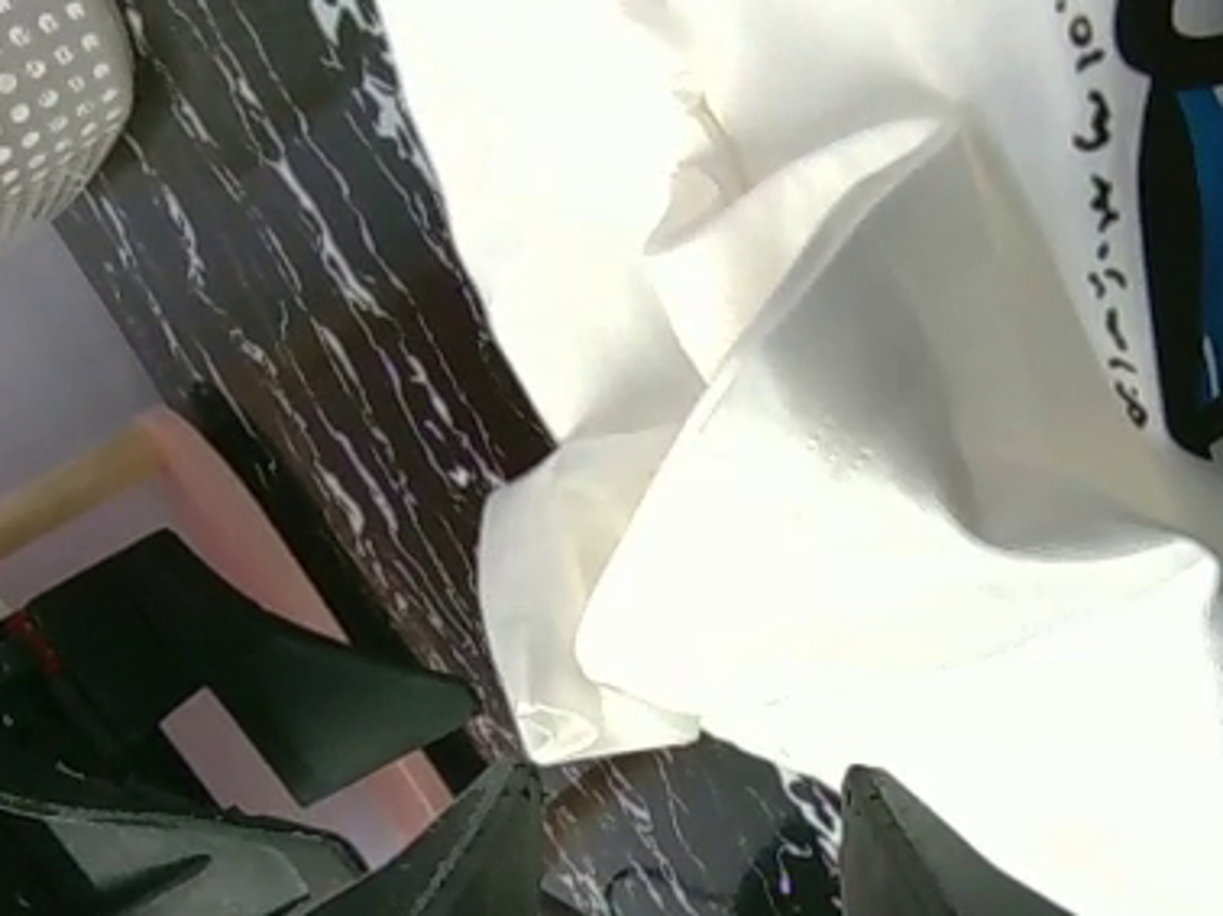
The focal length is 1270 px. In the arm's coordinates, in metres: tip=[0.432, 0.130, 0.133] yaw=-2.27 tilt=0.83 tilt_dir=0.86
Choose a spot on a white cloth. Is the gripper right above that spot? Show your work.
White cloth: pixel (791, 121)
Where the gripper would land: (1069, 484)
Error right in the image: about -0.091 m
Error up in the image: about 0.007 m
Image right, in the arm's axes = (cos(yaw), sin(yaw)) = (cos(-2.27), sin(-2.27)) = (-0.644, -0.765)
Image up, in the arm's axes = (-sin(yaw), cos(yaw)) = (0.765, -0.644)
Move = error right * image right + error up * image up = -0.091 * (-0.644, -0.765) + 0.007 * (0.765, -0.644) = (0.064, 0.065) m
New position = tip + move = (0.432, 0.130) + (0.064, 0.065) = (0.496, 0.195) m
Distance to move = sqrt(0.064^2 + 0.065^2) = 0.091 m
Lined up (within 0.02 m)? 0.091 >= 0.02, so no
